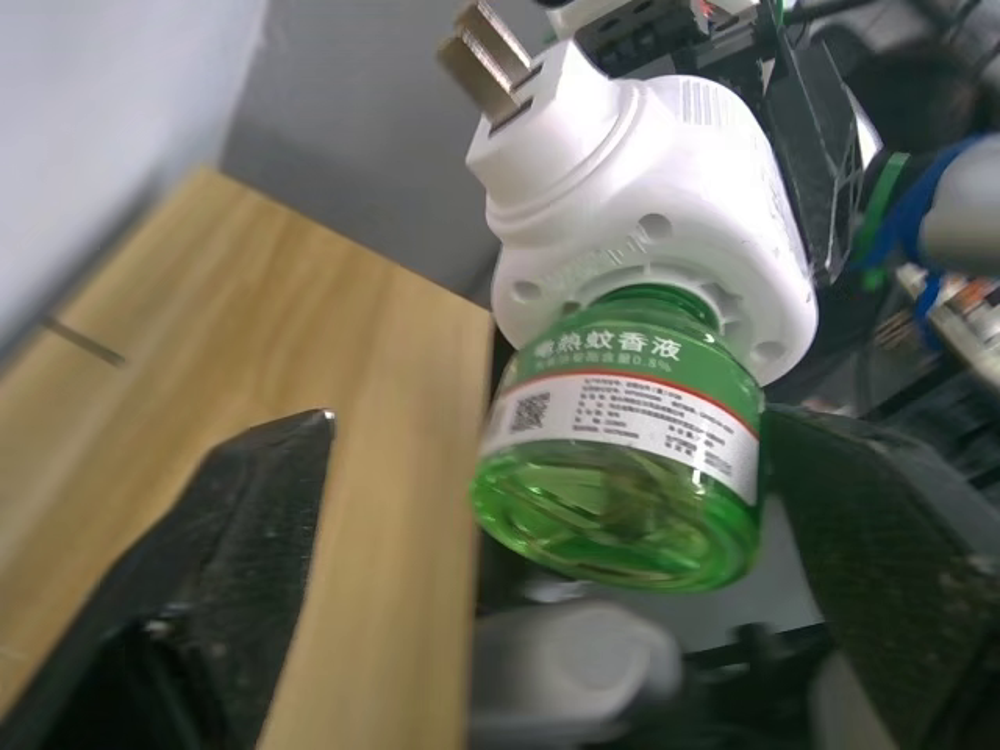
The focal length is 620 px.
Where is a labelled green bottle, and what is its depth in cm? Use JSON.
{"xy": [627, 458], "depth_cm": 8.4}
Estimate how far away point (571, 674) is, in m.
0.410
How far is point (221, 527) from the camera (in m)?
0.063
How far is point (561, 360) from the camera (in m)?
0.092
